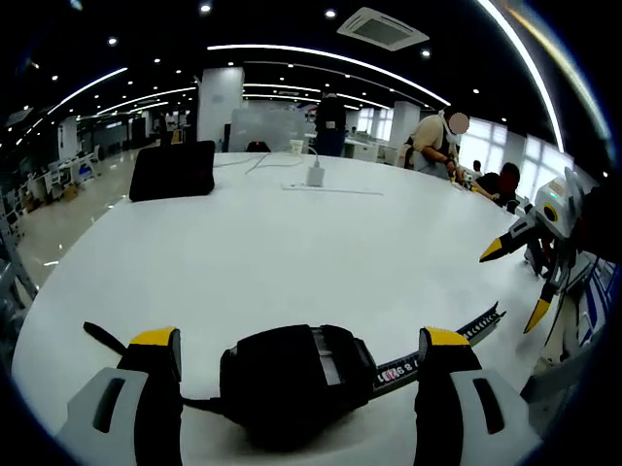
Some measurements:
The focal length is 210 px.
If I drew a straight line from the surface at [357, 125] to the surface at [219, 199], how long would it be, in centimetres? Somewhere around 630.4 centimetres.
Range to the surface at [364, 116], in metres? Approximately 5.430 metres.
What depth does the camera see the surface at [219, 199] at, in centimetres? Depth: 42.9 centimetres.
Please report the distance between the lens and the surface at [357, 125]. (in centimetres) 550.7 centimetres, roughly.
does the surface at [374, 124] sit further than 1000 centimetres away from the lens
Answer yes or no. no
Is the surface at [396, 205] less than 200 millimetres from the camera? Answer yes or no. no
